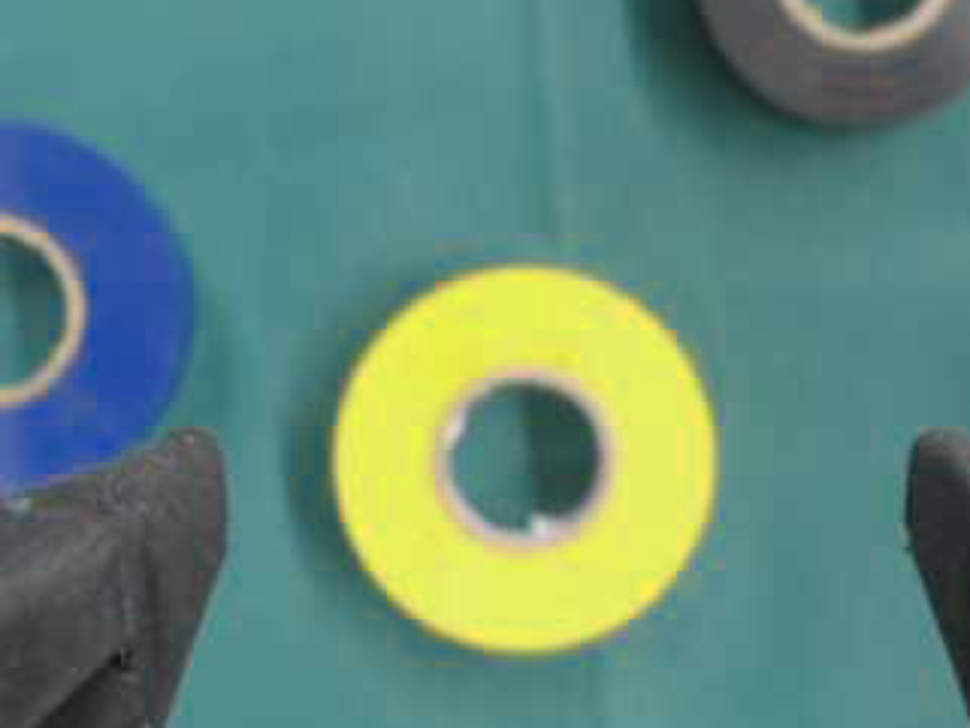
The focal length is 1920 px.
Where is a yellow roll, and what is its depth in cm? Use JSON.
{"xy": [497, 590], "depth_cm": 38.4}
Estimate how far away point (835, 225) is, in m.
0.402
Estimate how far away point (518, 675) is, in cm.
40.2
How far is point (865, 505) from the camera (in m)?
0.404
